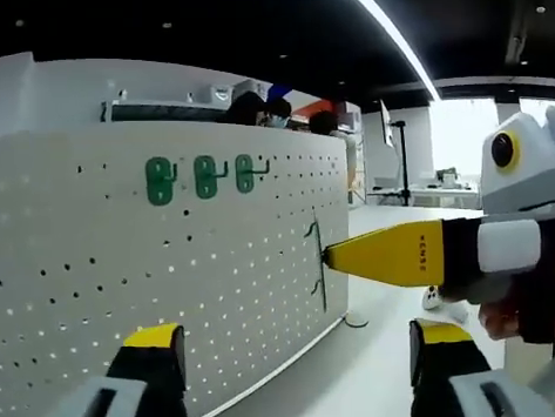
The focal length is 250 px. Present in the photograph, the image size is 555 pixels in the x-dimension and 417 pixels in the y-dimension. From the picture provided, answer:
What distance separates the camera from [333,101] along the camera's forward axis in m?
4.741

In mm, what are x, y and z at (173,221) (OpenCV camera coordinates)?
(-101, 12, 225)

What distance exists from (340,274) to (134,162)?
407 mm

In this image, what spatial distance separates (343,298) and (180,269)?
366 mm

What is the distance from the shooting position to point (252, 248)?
30.0 centimetres

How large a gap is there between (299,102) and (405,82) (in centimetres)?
225.0

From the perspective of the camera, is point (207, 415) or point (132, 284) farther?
point (207, 415)

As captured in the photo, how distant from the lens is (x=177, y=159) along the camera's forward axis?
8.84 inches

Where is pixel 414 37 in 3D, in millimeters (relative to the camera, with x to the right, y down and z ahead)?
(1904, -2480, 2515)

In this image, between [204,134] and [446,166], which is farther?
[446,166]

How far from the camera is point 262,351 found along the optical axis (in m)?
0.318

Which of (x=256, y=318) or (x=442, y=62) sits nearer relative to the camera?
(x=256, y=318)

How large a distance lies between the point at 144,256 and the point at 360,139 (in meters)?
4.879

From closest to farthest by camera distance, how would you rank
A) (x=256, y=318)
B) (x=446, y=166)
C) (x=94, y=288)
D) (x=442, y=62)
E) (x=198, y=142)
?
(x=94, y=288)
(x=198, y=142)
(x=256, y=318)
(x=442, y=62)
(x=446, y=166)

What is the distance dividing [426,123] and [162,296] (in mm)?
5827

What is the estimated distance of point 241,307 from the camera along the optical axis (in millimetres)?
290

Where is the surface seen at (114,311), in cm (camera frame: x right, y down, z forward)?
(-15.3, 9.4, 18.0)

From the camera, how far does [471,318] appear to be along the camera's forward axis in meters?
0.368

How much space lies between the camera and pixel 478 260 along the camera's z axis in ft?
0.238

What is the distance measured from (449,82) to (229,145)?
5242 millimetres

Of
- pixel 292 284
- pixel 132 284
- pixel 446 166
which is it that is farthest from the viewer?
pixel 446 166

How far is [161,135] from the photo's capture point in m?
0.210

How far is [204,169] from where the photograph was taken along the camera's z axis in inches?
9.73
